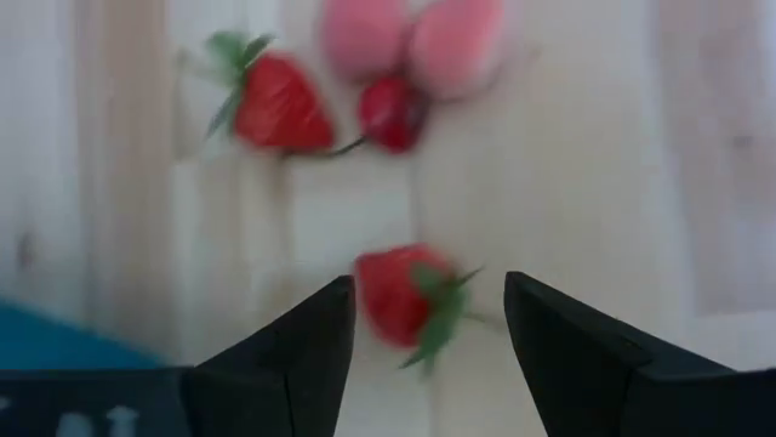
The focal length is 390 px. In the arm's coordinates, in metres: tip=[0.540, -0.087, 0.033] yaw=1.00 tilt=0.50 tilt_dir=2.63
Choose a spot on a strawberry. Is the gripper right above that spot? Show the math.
Strawberry: pixel (406, 298)
Where the gripper would land: (425, 289)
Offset right in the image ≈ -0.006 m
Offset up in the image ≈ -0.002 m
Image right, in the arm's axes = (cos(yaw), sin(yaw)) = (cos(1.00), sin(1.00)) = (0.540, 0.841)
Image up, in the arm's axes = (-sin(yaw), cos(yaw)) = (-0.841, 0.540)
Move = offset right × image right + offset up × image up = -0.006 × (0.540, 0.841) + (-0.002) × (-0.841, 0.540) = (-0.002, -0.006) m
Goal = tip + move = (0.540, -0.087) + (-0.002, -0.006) = (0.538, -0.093) m
Length of the move = √((-0.002)² + (-0.006)²) = 0.006 m
Lined up (within 0.02 m)? 0.006 < 0.02, so yes
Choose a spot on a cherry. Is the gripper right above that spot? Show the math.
Cherry: pixel (394, 112)
Where the gripper would land: (425, 289)
Offset right in the image ≈ -0.009 m
Offset up in the image ≈ 0.058 m
Image right, in the arm's axes = (cos(yaw), sin(yaw)) = (cos(1.00), sin(1.00)) = (0.540, 0.841)
Image up, in the arm's axes = (-sin(yaw), cos(yaw)) = (-0.841, 0.540)
Move = offset right × image right + offset up × image up = -0.009 × (0.540, 0.841) + 0.058 × (-0.841, 0.540) = (-0.054, 0.024) m
Goal = tip + move = (0.540, -0.087) + (-0.054, 0.024) = (0.486, -0.063) m
Length of the move = √((-0.054)² + 0.024²) = 0.059 m
Lined up (within 0.02 m)? 0.059 ≥ 0.02, so no
